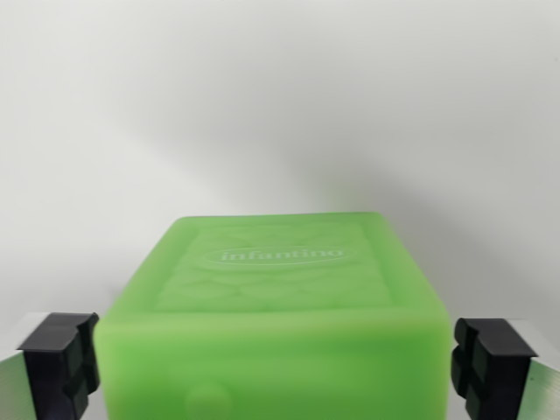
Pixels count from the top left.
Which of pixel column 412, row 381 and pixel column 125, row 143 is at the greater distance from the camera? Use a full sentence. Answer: Of pixel column 412, row 381 and pixel column 125, row 143, the one farther from the camera is pixel column 125, row 143.
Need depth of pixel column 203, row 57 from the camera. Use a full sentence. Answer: The z-distance from the camera to pixel column 203, row 57 is 10 cm.
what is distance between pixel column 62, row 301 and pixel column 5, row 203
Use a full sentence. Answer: The distance from pixel column 62, row 301 to pixel column 5, row 203 is 3 cm.
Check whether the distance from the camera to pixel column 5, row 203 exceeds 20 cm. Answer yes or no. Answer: No.
